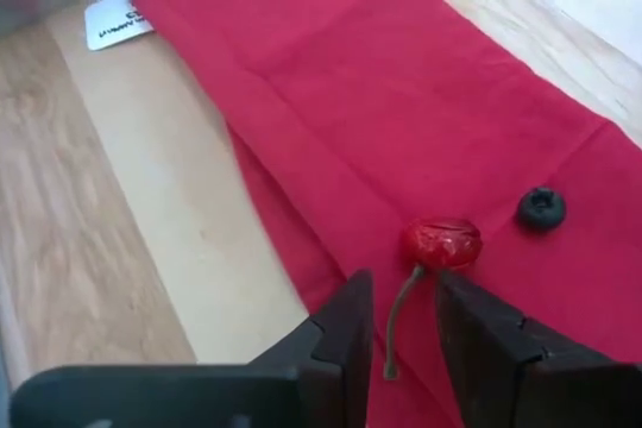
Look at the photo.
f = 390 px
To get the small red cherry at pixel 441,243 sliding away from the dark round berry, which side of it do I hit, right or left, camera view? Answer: right
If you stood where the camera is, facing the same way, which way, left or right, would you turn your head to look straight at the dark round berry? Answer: right
